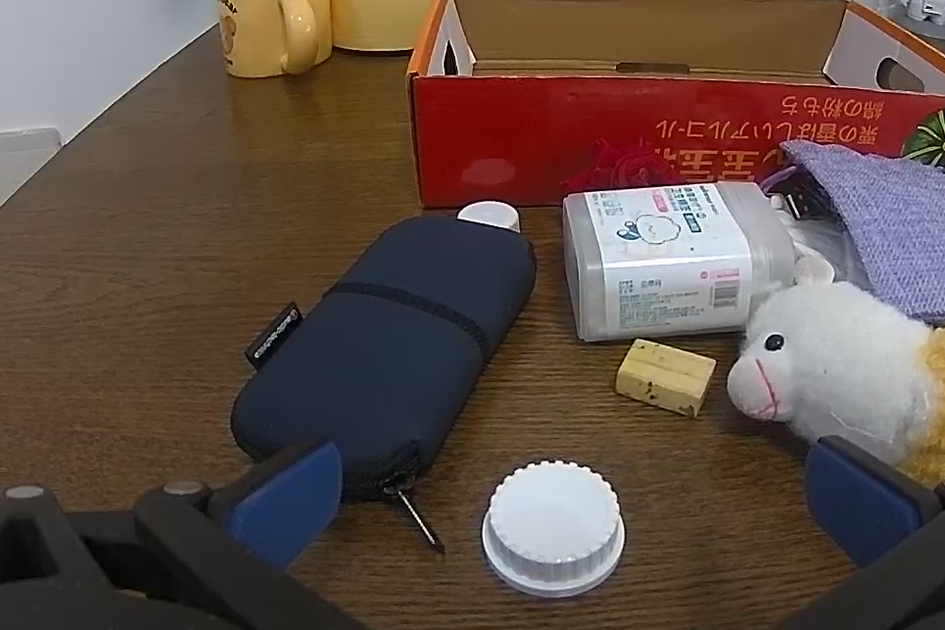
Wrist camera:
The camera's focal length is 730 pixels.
How wide is the white ribbed cap, for grasping purposes? 4.0 cm
Quick one: depth of the navy zip pouch? 23.7 cm
Could you tell me whether the small yellow block would fit into a gap 2.1 cm wide? No
In this picture, how far from the camera is the brown table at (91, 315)? 28.0 cm
